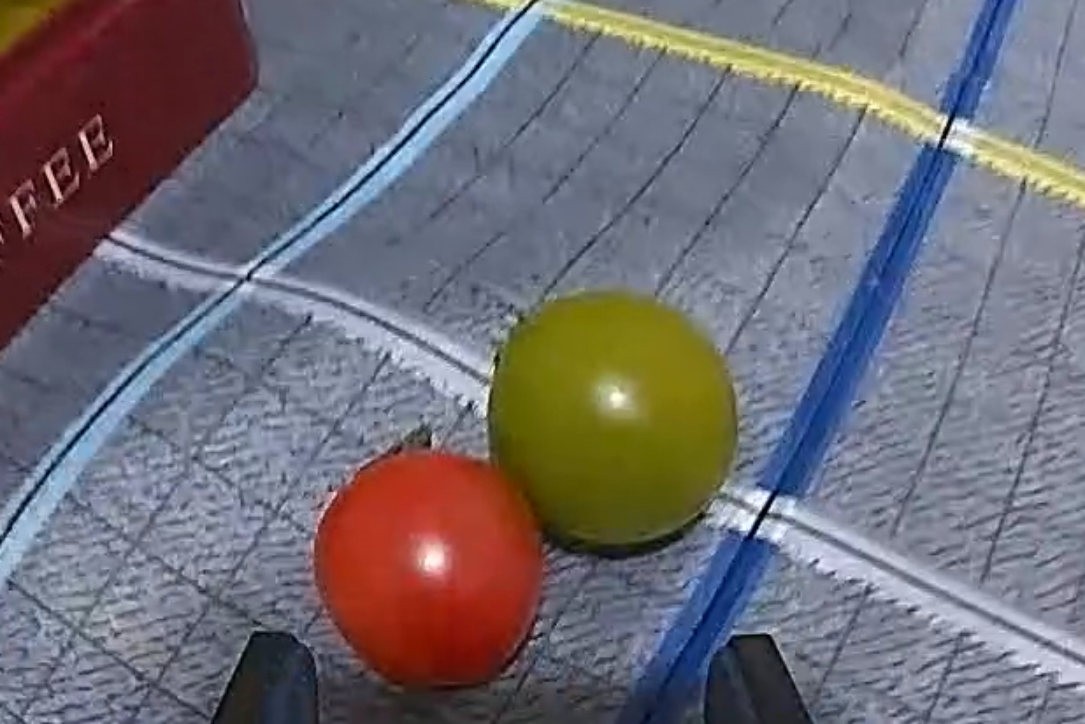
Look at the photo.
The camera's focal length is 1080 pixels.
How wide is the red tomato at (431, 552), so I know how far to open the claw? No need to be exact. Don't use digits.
three centimetres
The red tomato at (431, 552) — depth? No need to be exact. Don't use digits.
thirteen centimetres
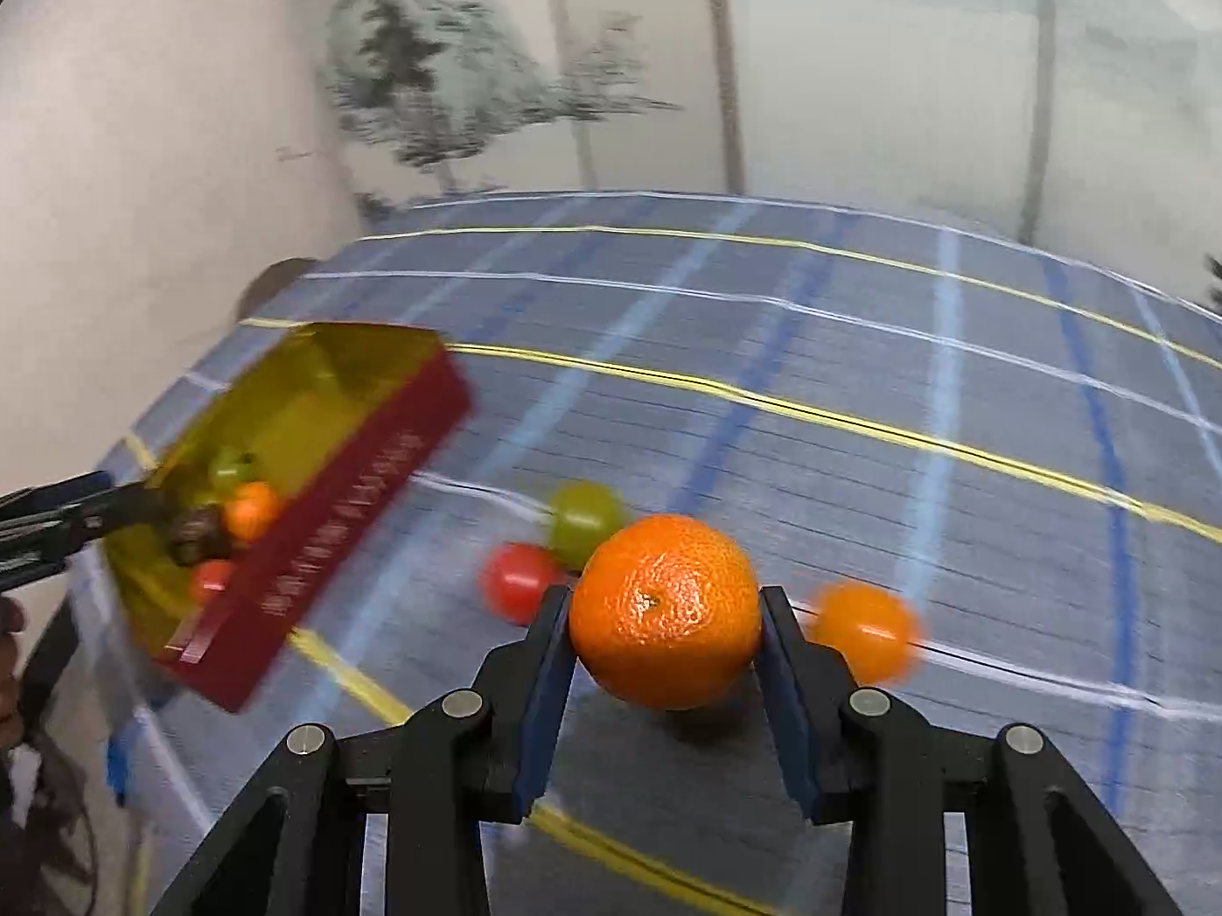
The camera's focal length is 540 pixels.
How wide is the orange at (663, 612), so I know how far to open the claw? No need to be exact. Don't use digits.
four centimetres
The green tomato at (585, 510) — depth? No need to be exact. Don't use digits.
twenty centimetres
